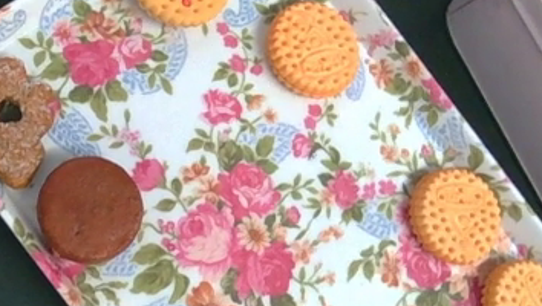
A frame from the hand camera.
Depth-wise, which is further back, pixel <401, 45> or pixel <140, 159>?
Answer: pixel <401, 45>
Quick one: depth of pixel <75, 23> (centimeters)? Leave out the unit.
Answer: 29.8
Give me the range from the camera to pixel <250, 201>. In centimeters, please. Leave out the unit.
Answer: 31.4
